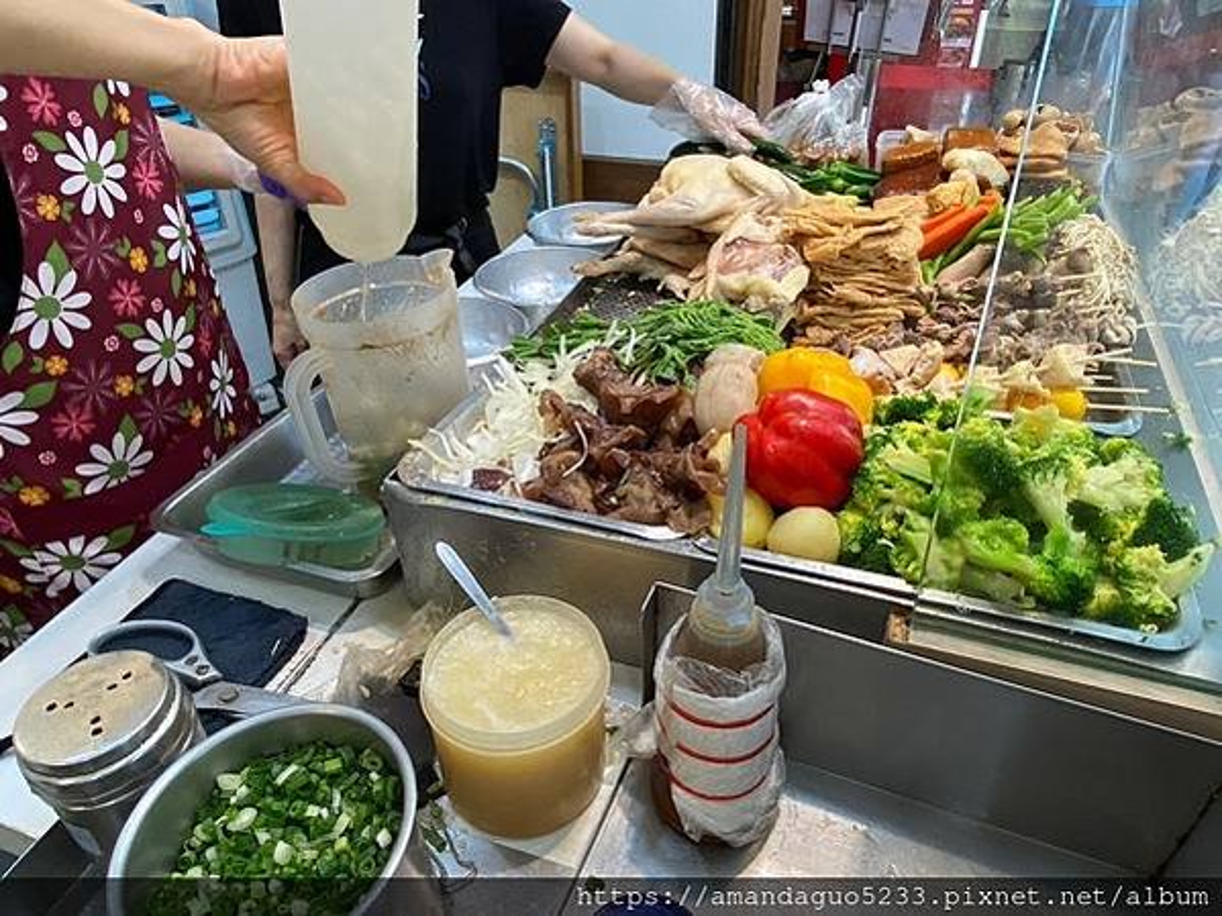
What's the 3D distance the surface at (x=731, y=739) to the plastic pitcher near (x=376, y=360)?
roughly 499 mm
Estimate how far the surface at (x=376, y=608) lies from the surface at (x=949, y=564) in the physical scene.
roughly 521 mm
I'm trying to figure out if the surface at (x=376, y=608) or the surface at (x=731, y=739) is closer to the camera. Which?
the surface at (x=731, y=739)
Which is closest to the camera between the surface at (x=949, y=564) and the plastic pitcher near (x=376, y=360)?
the surface at (x=949, y=564)
